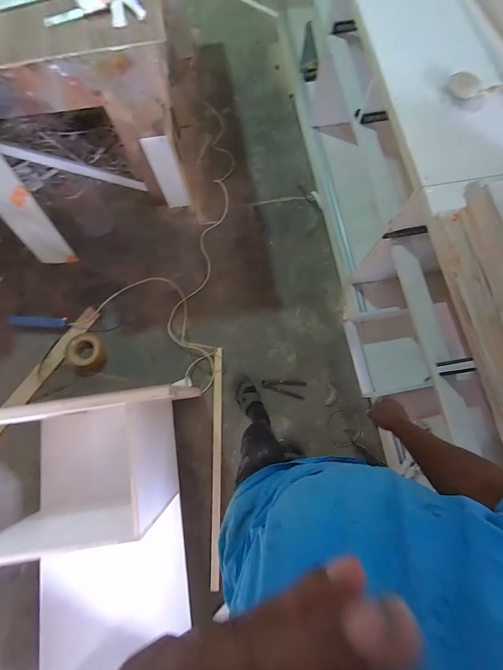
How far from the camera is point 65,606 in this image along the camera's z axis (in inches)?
49.30

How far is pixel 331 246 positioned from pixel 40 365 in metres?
1.691

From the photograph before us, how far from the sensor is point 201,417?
136.9 cm

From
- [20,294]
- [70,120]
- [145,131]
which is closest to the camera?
[145,131]

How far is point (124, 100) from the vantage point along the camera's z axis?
1.092m

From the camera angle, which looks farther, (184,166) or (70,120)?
(70,120)

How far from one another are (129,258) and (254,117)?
121.5cm

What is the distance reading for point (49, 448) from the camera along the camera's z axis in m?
1.321

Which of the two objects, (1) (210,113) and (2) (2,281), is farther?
(1) (210,113)

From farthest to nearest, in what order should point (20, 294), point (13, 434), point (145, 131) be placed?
point (20, 294) → point (13, 434) → point (145, 131)

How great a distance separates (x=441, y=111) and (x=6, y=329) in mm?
2158

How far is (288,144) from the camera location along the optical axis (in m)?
1.820

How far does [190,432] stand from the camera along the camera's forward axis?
1334mm

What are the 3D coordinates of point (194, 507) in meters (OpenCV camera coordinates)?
(-0.258, 0.777, 1.256)

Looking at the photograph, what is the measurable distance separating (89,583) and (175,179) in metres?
2.014

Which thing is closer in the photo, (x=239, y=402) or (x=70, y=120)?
(x=239, y=402)

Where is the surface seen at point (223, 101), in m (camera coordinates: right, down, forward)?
(-0.202, -1.710, 2.048)

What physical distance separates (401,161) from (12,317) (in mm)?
1942

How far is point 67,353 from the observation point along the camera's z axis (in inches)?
57.77

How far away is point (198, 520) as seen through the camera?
124.4cm

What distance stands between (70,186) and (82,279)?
63.7 centimetres

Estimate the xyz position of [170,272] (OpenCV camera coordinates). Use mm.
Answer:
(-486, -375, 1684)

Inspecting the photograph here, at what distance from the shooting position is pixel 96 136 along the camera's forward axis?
171.4 cm
